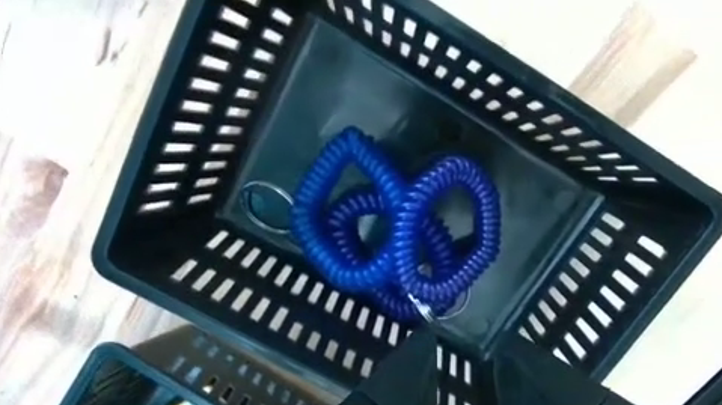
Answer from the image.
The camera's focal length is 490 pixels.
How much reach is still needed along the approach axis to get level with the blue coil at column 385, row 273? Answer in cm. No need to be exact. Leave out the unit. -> 7
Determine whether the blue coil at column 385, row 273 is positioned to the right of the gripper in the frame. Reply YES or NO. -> NO
